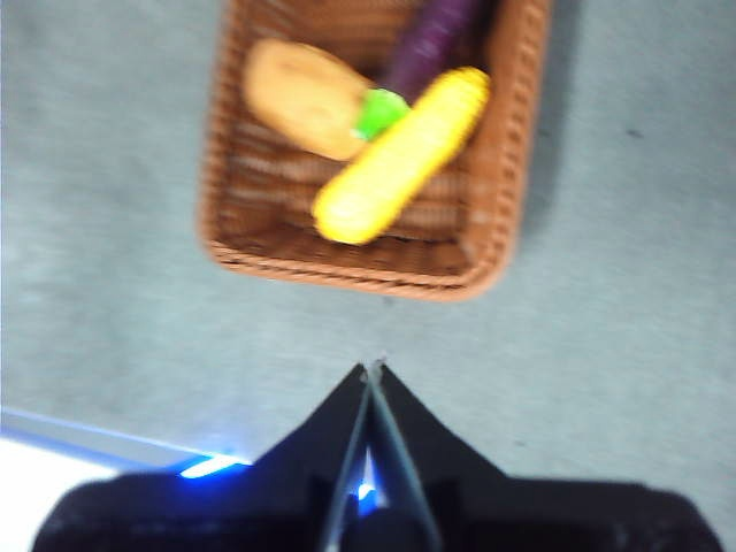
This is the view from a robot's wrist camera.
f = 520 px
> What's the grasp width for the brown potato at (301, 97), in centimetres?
~5.2 centimetres.
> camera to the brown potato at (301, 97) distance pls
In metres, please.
~0.295 metres.
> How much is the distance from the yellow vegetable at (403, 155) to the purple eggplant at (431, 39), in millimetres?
~65 millimetres.
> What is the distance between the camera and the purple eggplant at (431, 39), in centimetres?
~29.0 centimetres.
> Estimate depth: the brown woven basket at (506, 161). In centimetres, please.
~27.3 centimetres.
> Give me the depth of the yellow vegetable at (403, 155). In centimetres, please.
~30.1 centimetres.
